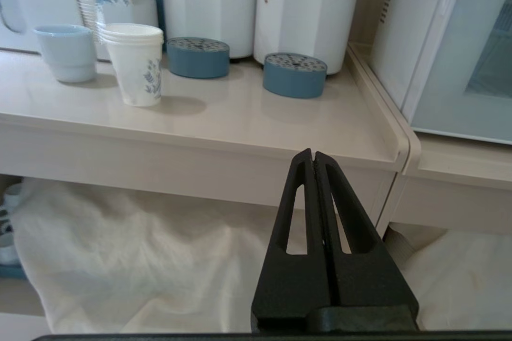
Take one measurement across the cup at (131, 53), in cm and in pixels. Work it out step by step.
Real span ≈ 11.3 cm
Edge pixels: (131, 23), (131, 105)
Span in the image = 105 − 23 = 82 px
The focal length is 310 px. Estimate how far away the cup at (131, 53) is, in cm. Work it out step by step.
Distance = focal length × real span ÷ span in the image = 310 × 11.3 ÷ 82 = 42.7 cm
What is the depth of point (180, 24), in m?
0.634
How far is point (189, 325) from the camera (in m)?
0.670
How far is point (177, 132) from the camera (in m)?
0.402
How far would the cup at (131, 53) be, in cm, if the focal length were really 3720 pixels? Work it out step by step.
Distance = focal length × real span ÷ span in the image = 3720 × 11.3 ÷ 82 = 512.6 cm
